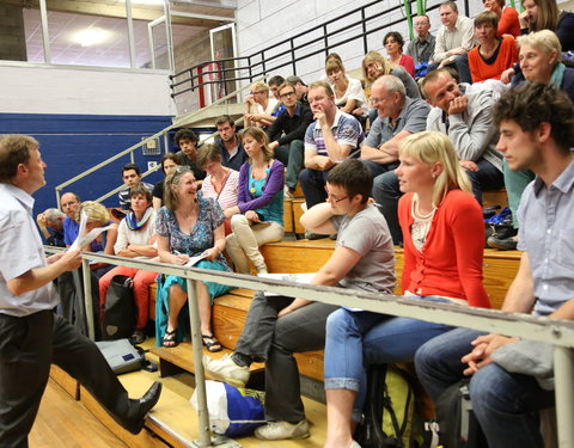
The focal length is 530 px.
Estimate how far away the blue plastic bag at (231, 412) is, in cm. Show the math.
Opposite edges: (207, 408), (264, 408)
Physical size ≈ 23.0 cm
Size in pixels = 264 − 207 = 57 px
Distance = focal length × physical size ÷ size in pixels = 530 × 23.0 ÷ 57 = 213.9 cm
